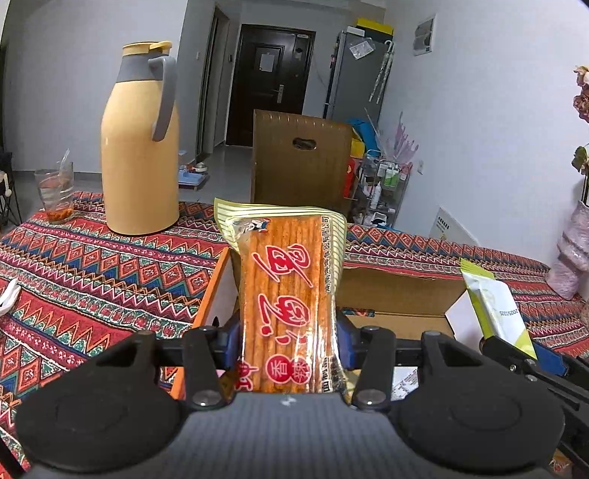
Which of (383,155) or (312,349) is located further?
(383,155)

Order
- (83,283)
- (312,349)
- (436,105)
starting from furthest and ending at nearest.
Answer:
(436,105), (83,283), (312,349)

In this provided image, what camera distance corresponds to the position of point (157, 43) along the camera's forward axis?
29.5 cm

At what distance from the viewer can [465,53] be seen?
113.0 centimetres

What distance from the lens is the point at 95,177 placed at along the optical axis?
7.970 ft

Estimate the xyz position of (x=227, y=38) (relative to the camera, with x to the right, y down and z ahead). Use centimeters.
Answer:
(-94.4, -290.6, 322.2)

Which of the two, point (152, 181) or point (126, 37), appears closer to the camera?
point (152, 181)

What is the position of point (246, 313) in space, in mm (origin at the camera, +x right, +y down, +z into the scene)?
(-23, 36, 133)

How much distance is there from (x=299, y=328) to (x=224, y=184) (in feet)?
9.374

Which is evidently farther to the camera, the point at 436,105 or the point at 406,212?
the point at 406,212

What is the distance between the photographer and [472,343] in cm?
28.5

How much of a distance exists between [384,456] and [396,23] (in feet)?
10.878

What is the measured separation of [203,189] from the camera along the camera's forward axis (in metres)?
2.619

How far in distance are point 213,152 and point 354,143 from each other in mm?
2299

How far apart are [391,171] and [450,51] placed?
94.6cm

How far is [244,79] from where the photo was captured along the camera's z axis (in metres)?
3.994

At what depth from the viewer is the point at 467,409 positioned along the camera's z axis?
0.046m

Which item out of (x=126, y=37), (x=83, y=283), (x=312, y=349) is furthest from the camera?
(x=126, y=37)

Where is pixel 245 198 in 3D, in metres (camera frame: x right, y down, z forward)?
(-0.453, -0.376, 2.568)

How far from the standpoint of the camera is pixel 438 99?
4.861 ft

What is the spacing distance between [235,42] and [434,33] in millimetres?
3300

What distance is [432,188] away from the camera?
1.553m

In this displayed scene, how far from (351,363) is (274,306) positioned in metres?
0.049
